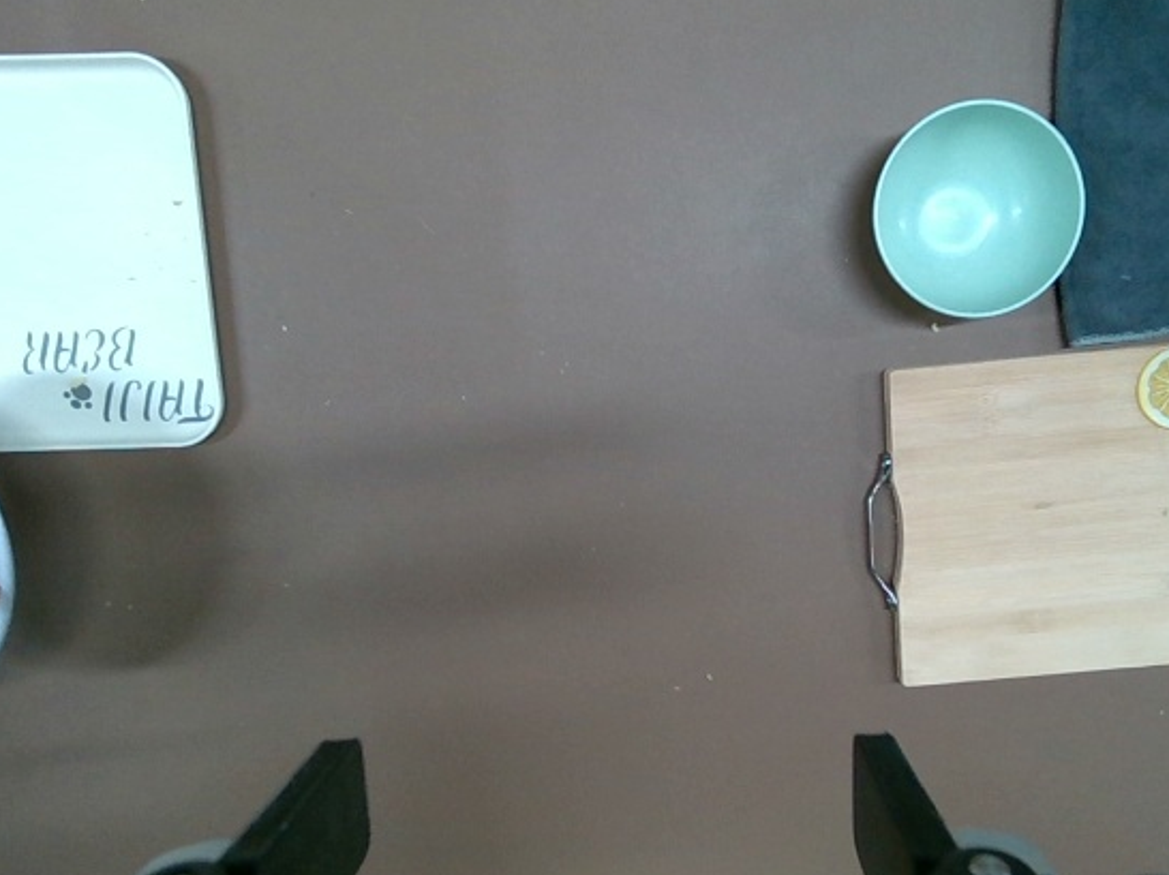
Depth of the green bowl at (977, 210) from the viewer? 559 millimeters
71 millimeters wide hole, the green bowl at (977, 210) pass or not
(Y/N) N
